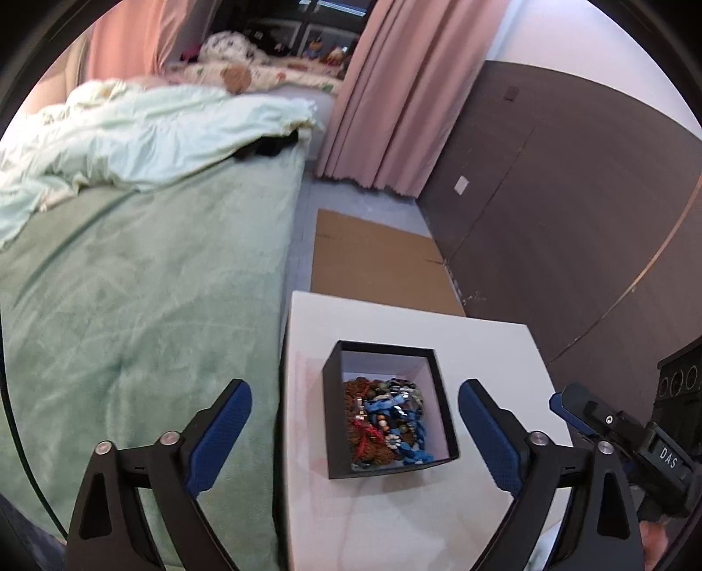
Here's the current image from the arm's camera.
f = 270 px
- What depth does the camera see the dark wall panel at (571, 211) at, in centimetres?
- ~63.6 cm
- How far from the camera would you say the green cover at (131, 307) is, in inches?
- ~9.2 in
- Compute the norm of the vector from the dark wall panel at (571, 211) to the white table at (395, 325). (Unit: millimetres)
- ~799 mm
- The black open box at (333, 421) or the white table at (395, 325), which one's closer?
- the black open box
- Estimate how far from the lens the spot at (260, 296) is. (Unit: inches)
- ~12.4 in
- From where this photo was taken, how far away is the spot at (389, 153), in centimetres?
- ~141.5 cm
